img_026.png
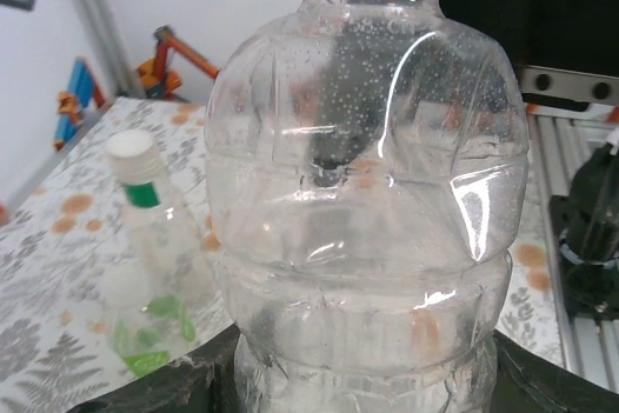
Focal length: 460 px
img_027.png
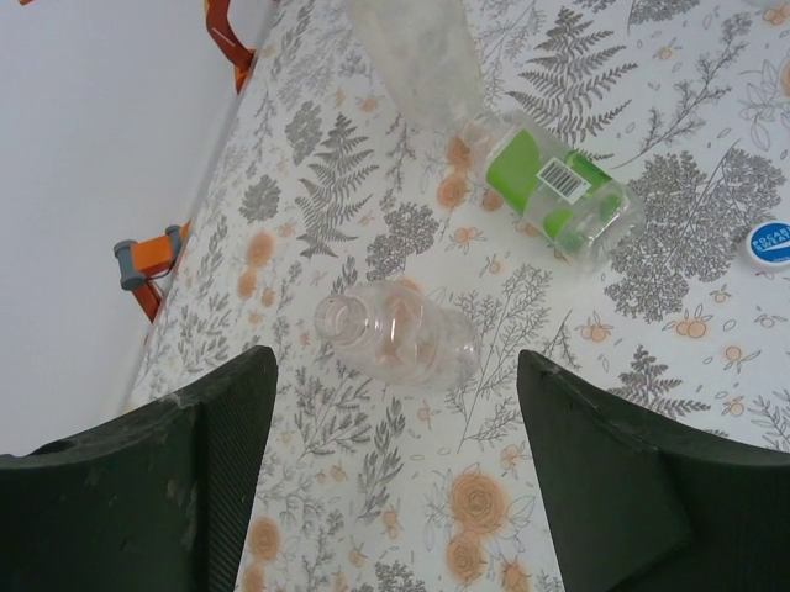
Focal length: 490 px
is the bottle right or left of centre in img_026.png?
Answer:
left
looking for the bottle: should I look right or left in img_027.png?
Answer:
right
